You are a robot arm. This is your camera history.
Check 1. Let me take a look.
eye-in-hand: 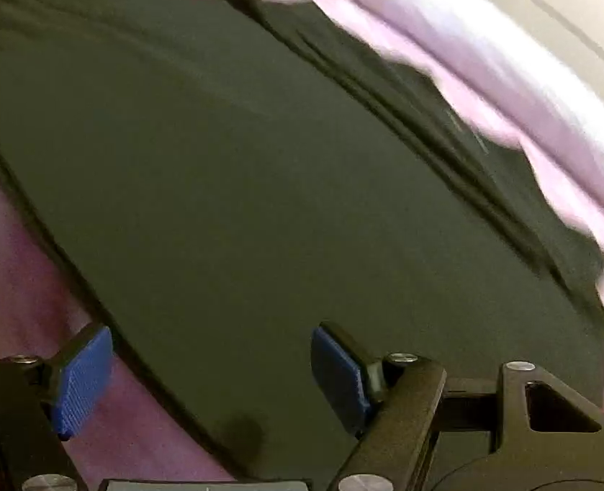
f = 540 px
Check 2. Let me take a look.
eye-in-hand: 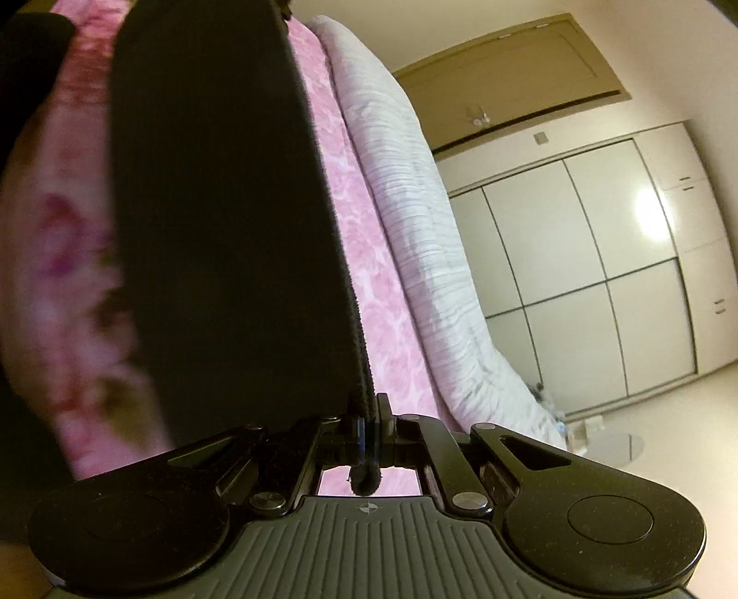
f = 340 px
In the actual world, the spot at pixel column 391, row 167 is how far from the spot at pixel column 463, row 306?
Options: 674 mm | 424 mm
424 mm

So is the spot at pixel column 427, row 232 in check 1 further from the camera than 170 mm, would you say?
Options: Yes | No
Yes

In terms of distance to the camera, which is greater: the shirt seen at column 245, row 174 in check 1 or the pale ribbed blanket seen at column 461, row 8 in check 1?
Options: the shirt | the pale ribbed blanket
the pale ribbed blanket

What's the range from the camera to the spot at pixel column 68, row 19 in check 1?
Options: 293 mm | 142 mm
293 mm

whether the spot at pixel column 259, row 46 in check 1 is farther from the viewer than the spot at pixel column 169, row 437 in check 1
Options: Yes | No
Yes

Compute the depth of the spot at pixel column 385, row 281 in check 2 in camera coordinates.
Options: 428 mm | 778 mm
778 mm

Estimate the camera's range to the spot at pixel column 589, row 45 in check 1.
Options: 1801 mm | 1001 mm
1801 mm

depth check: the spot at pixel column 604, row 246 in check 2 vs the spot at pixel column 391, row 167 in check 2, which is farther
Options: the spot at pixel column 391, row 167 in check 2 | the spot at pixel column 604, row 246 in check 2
the spot at pixel column 604, row 246 in check 2

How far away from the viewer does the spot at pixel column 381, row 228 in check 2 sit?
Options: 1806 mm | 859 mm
859 mm

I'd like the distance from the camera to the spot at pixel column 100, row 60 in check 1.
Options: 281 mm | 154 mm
281 mm

